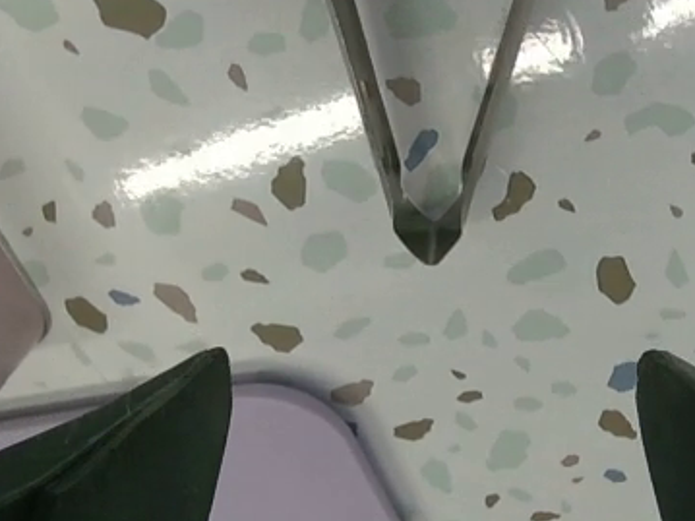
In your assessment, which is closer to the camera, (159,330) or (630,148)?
(630,148)

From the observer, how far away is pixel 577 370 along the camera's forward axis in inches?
10.94

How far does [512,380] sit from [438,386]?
0.03 meters

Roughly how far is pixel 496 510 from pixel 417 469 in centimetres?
4.3

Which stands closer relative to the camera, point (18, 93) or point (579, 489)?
point (18, 93)

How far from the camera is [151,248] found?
0.29m

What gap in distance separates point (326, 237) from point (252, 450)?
12.0cm

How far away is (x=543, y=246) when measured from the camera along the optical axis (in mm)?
250

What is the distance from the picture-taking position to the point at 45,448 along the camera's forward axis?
0.323ft

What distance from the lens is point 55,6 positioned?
24.0cm

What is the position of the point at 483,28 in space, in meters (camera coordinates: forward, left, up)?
(0.213, -0.038, 0.066)

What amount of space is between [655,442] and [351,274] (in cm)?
15.4

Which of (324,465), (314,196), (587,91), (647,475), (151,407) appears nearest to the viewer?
(151,407)

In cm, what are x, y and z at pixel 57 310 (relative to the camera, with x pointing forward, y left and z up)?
(31.5, 11.4, -2.0)

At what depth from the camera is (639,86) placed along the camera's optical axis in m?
0.21

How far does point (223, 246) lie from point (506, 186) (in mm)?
104

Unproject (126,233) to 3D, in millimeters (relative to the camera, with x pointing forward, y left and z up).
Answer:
(285, 78, 10)

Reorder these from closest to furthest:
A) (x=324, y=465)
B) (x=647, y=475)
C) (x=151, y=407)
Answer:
(x=151, y=407), (x=647, y=475), (x=324, y=465)

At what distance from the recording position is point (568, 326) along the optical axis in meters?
0.27

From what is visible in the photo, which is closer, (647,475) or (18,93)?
(18,93)

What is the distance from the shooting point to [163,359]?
319 millimetres

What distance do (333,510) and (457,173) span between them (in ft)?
0.61

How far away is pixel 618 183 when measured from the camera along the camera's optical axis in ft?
0.76
